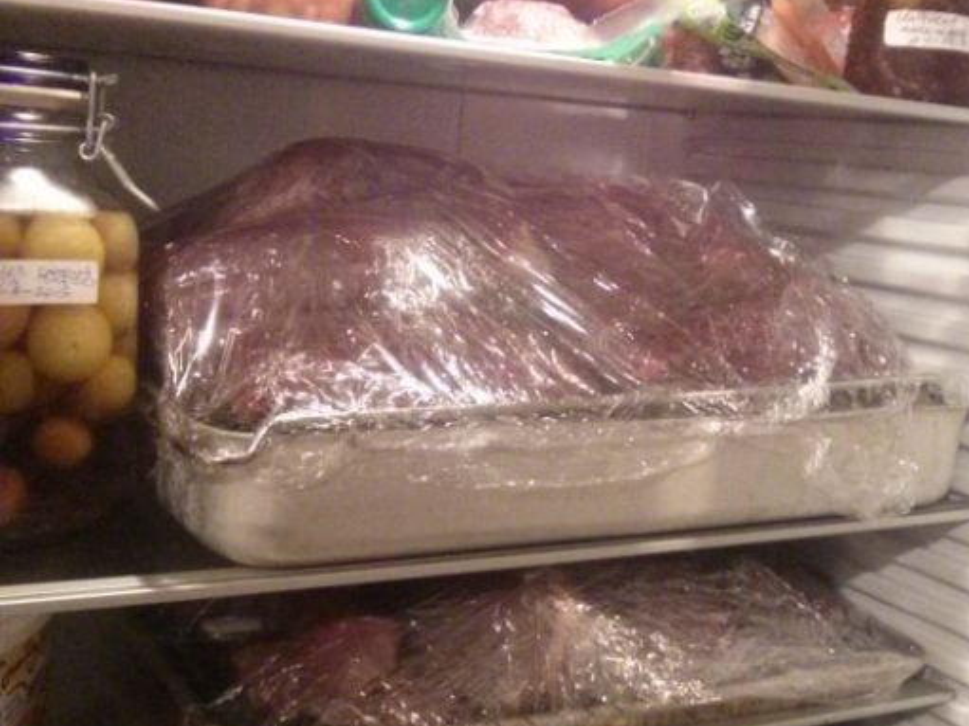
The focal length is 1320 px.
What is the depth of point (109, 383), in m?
0.858
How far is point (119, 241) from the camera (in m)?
0.839
